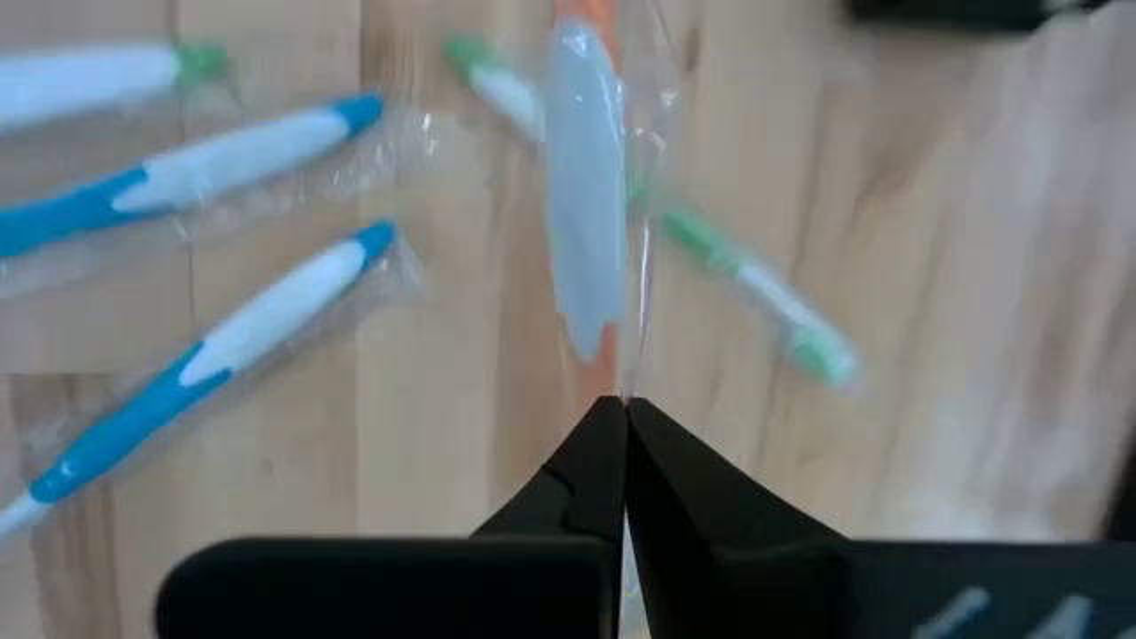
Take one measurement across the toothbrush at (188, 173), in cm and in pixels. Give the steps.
Actual span ≈ 1.4 cm
Edge pixels: (180, 147), (198, 201)
Span in pixels = √((198 − 180)² + (201 − 147)²) = 57 px
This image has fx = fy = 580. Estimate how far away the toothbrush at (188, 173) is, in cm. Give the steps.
Distance from the camera = focal length × actual span / span in pixels = 580 × 1.4 / 57 = 14.2 cm
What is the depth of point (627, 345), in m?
0.21
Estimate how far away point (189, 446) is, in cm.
17.1
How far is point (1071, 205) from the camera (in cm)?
25.9
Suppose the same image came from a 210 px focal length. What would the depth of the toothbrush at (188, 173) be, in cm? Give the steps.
Distance from the camera = focal length × actual span / span in pixels = 210 × 1.4 / 57 = 5.2 cm
